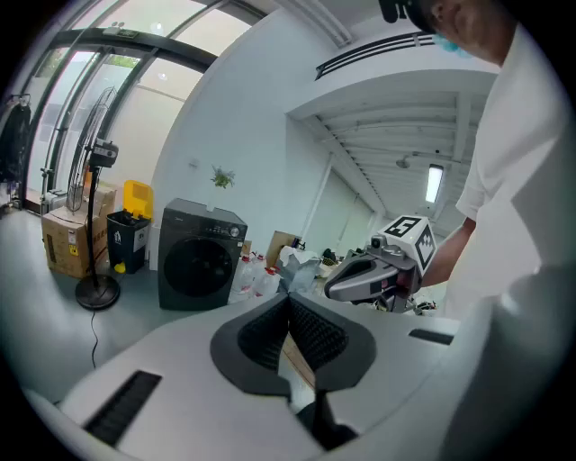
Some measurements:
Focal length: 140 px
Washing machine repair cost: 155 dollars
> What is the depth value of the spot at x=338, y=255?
Looks like 13.3 feet.
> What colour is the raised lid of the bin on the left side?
The bin's raised lid is yellow.
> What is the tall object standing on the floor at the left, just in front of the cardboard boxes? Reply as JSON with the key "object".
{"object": "standing fan"}
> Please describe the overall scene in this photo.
This is a wide fisheye view of a bright indoor room with white walls and tall windows, seen from behind a gripper with dark ridged fingers. A fan, boxes, a bin and a front-loading appliance stand on the left. On the right, a person in a white shirt is next to another handheld device with a black-and-white marker on it.
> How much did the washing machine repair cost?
155 dollars
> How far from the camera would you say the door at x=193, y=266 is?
Maybe 2.7 feet.
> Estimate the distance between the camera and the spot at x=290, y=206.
The spot at x=290, y=206 sits about 7.1 feet away.
